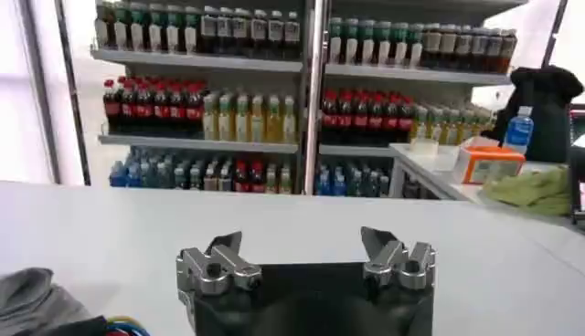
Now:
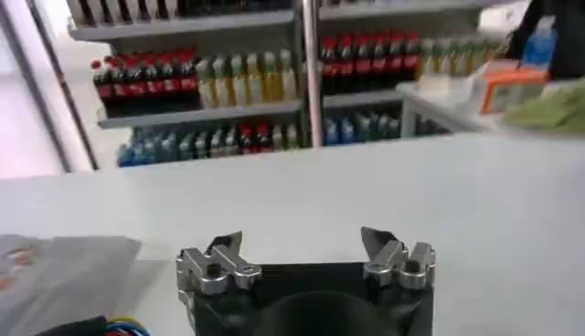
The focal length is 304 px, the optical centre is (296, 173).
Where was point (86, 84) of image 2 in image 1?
[95, 100]
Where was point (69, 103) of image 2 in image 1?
[75, 115]
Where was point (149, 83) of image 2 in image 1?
[156, 107]
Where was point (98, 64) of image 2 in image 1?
[111, 83]
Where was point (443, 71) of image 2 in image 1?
[433, 138]
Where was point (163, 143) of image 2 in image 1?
[158, 165]
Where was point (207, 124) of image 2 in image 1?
[205, 153]
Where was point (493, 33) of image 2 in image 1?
[481, 109]
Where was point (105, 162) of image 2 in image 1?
[98, 178]
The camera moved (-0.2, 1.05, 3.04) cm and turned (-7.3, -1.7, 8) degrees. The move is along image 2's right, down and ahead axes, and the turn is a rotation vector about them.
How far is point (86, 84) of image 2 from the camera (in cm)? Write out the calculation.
Match in image 1: (95, 100)
Lens distortion: small
Without the rotation = (95, 100) rotated by (7.3, 1.7, -8) degrees = (90, 89)
Parallax in y = 89 − 84 = 5 px, too small to triangulate
Depth ≈ 181.8 cm
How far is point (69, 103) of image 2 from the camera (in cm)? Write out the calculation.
Match in image 1: (75, 115)
Lens distortion: small
Without the rotation = (75, 115) rotated by (7.3, 1.7, -8) degrees = (74, 107)
Parallax in x = 74 − 69 = 5 px, too small to triangulate
Depth ≈ 118.3 cm
